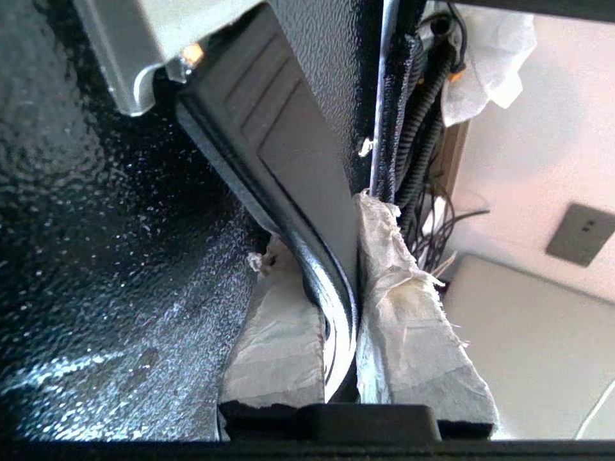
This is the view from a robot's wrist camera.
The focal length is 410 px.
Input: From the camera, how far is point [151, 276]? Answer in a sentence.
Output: Measured from the camera, point [151, 276] is 3.9 inches away.
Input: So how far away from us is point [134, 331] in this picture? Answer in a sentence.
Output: Point [134, 331] appears at a camera distance of 3.9 inches.
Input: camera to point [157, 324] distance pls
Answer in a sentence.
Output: Point [157, 324] has a depth from the camera of 4.1 inches.
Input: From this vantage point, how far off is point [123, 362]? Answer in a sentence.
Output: The distance from the camera to point [123, 362] is 3.9 inches.
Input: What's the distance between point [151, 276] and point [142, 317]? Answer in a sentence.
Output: Measured point to point, point [151, 276] and point [142, 317] are 0.4 inches apart.
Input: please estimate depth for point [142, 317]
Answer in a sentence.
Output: From the viewpoint of this photo, point [142, 317] is 3.9 inches away.
